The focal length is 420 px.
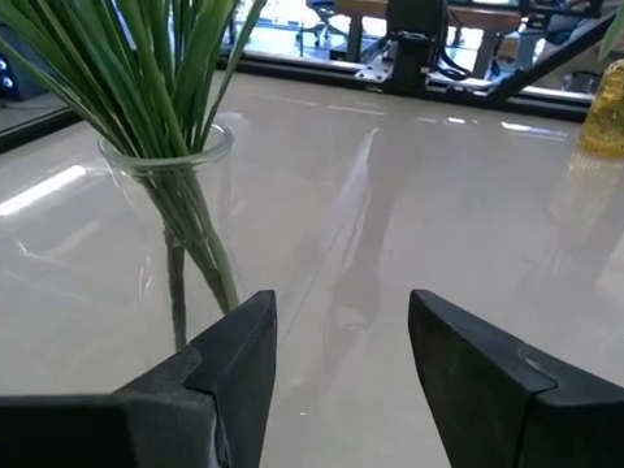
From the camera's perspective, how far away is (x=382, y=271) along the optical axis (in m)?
0.355

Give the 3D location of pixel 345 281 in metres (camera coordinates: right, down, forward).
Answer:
(0.027, 0.038, 0.340)

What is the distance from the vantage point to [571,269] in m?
0.373

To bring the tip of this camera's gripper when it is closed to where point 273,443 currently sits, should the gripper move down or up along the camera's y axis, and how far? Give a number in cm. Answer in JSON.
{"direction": "down", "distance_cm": 9.2}

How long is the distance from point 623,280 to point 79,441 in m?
0.439

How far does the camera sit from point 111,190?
1.433ft

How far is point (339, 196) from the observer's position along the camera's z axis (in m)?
0.459

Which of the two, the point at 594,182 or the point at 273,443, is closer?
the point at 273,443

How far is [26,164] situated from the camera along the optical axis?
0.476 meters

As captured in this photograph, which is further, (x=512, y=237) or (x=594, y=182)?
(x=594, y=182)

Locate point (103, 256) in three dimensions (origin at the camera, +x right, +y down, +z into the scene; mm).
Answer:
(-173, 19, 344)

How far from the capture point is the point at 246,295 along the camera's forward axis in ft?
1.040

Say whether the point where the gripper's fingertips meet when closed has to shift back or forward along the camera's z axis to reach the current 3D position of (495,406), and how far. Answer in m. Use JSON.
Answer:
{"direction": "back", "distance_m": 0.042}

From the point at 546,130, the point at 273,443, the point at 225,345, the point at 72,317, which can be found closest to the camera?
the point at 225,345

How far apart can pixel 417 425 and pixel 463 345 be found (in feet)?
0.610

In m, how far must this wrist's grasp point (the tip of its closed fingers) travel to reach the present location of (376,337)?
0.193

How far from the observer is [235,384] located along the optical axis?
6.7 cm

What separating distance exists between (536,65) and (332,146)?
381mm

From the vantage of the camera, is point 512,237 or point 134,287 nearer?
point 134,287

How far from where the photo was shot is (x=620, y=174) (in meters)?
0.552

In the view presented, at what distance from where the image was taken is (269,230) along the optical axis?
1.290 ft

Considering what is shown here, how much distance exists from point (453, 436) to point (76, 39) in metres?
0.120

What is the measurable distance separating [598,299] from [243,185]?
348mm

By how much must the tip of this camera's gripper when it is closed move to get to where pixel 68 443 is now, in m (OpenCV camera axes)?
(-0.029, -0.002, -0.074)

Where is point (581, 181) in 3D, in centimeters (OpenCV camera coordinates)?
(33.6, -6.6, 52.6)

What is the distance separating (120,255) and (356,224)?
0.216m

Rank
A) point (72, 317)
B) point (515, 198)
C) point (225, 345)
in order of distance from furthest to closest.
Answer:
point (515, 198) → point (72, 317) → point (225, 345)
